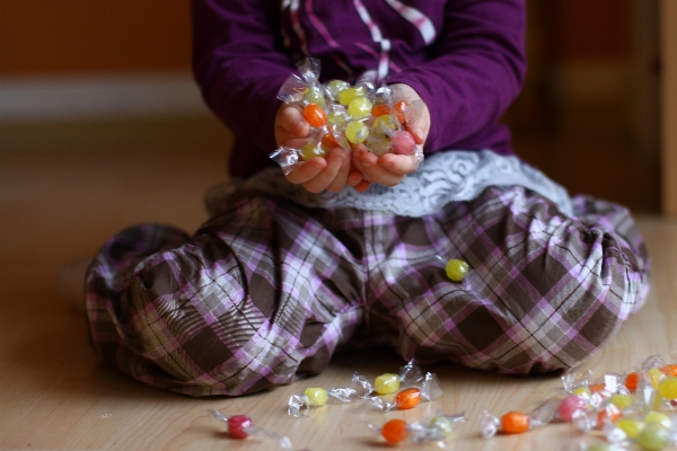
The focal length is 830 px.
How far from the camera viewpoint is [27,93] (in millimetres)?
2514

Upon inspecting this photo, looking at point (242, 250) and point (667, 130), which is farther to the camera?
point (667, 130)

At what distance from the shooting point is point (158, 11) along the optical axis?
244 centimetres

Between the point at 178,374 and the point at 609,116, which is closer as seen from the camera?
the point at 178,374

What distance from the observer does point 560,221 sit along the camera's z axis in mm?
833

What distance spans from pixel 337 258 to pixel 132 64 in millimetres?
1856

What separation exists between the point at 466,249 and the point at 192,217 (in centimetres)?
77

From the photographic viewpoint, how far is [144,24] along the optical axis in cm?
246

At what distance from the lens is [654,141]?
169 centimetres

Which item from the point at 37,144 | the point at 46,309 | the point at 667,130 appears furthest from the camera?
the point at 37,144

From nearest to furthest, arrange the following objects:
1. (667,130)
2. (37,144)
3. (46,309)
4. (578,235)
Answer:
(578,235) → (46,309) → (667,130) → (37,144)

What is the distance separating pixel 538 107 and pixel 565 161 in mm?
517

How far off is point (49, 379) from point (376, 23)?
20.6 inches

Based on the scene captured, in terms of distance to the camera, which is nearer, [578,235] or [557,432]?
[557,432]

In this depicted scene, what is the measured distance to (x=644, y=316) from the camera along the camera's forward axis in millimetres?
913

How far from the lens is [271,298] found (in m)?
0.78

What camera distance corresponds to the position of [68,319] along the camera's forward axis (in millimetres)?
1023

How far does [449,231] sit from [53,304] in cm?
54

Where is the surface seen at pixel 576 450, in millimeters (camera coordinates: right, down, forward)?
(179, 170, 623)

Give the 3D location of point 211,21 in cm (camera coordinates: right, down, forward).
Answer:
(-15, -24, 97)

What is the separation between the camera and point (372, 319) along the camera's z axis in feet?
2.73

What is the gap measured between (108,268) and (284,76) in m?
0.28

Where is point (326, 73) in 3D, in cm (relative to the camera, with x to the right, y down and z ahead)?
(-1, -17, 95)
